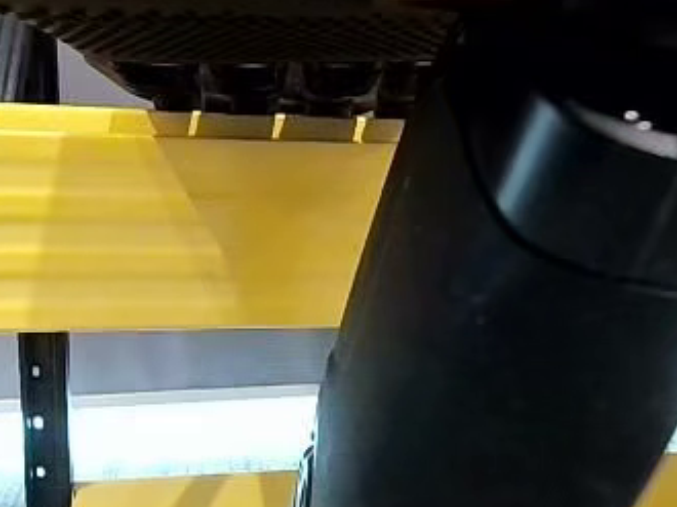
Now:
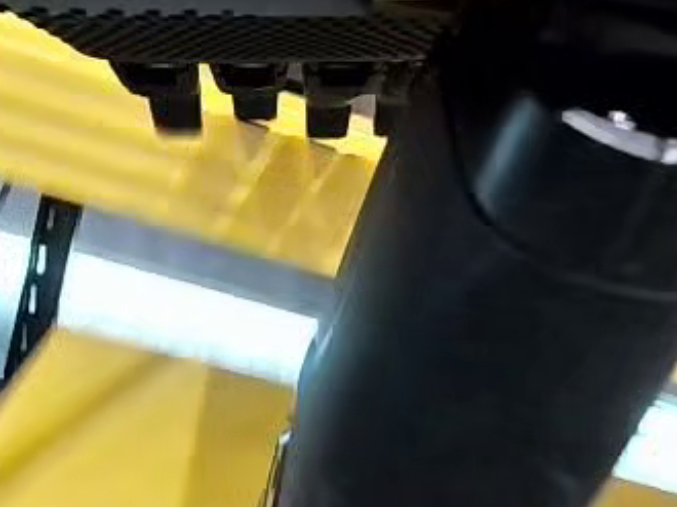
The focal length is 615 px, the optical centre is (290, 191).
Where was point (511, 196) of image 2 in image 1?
on the gripper
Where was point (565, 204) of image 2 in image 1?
on the gripper
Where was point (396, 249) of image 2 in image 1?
on the gripper
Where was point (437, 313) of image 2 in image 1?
on the gripper
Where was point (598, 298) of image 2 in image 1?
on the gripper
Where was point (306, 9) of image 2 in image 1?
on the gripper
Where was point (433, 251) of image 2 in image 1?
on the gripper
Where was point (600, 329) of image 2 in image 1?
on the gripper
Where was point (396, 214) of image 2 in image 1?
on the gripper
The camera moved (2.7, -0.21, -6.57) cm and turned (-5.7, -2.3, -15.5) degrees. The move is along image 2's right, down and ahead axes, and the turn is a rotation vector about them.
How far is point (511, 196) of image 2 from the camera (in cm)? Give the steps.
In image 1: it moves with the camera, so can't triangulate
Depth: about 6.2 cm
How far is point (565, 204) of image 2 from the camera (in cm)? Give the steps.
In image 1: it moves with the camera, so can't triangulate
Depth: about 6.0 cm
